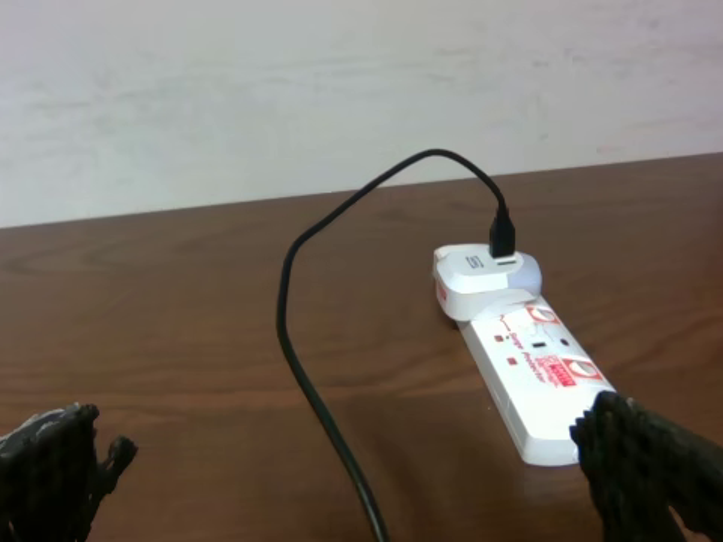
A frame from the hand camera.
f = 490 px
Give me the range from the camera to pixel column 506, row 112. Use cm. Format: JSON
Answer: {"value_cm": 60.6}
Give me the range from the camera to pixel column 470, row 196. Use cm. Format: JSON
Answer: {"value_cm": 58.4}
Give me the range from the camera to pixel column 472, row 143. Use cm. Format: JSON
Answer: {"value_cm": 62.2}
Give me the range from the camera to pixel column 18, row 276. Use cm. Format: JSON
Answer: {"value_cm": 48.7}
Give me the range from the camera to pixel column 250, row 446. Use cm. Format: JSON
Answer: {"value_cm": 29.5}
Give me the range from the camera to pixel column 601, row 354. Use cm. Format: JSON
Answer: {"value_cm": 35.2}
